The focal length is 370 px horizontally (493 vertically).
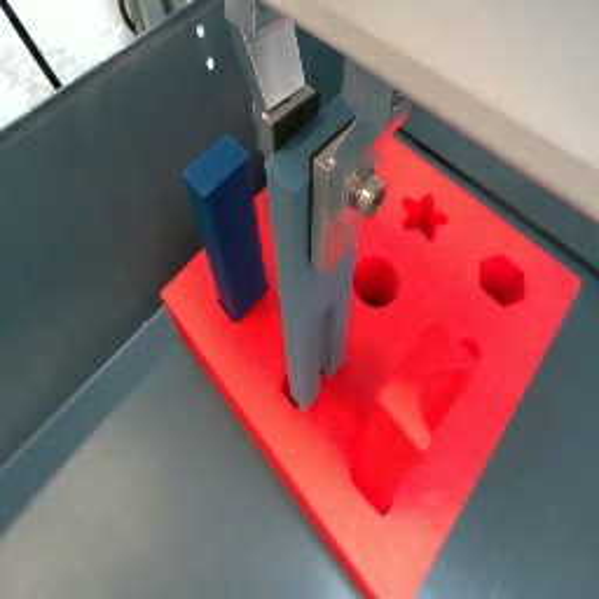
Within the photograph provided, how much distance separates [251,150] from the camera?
350 mm

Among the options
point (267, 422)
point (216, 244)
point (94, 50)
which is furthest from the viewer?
point (94, 50)

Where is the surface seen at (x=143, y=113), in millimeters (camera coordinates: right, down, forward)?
(-110, -103, 268)

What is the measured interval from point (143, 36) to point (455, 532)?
344mm

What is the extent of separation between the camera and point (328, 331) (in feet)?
0.697

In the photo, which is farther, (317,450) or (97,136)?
(97,136)

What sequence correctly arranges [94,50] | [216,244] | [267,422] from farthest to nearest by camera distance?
1. [94,50]
2. [267,422]
3. [216,244]

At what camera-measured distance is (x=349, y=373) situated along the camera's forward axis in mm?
249

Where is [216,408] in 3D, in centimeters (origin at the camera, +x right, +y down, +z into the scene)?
(-6.2, 6.6, 29.5)

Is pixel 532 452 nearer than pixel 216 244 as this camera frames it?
No

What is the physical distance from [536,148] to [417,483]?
0.190m

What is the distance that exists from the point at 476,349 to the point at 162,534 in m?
0.243

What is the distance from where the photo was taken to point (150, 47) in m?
0.259

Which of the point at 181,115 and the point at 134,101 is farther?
the point at 181,115

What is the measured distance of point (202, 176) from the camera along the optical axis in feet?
0.624

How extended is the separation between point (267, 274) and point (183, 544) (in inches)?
6.21

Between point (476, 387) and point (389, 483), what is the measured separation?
0.343ft

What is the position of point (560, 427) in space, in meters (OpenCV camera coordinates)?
(0.205, 0.073, 0.277)

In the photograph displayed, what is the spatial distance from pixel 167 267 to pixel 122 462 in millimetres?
126

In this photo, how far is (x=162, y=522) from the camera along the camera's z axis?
0.859 ft

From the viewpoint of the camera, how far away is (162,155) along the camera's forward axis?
0.947 ft

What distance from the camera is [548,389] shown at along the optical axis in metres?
0.289

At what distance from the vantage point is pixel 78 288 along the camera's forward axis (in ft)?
0.906
